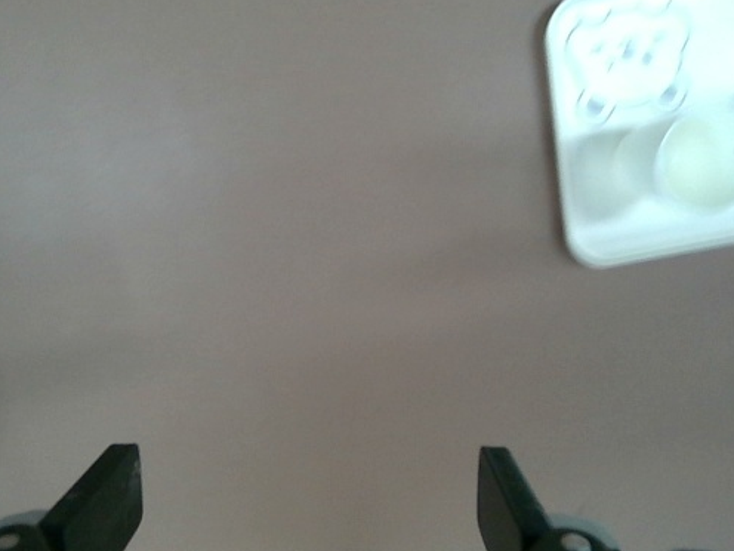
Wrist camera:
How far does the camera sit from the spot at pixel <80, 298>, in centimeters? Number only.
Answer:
48.2
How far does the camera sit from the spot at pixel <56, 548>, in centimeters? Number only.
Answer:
10.9
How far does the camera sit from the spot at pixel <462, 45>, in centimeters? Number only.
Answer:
46.0
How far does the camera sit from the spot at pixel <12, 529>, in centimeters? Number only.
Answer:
10.4
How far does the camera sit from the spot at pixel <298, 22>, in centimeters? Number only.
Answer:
44.8
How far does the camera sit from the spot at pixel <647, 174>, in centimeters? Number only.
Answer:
47.2
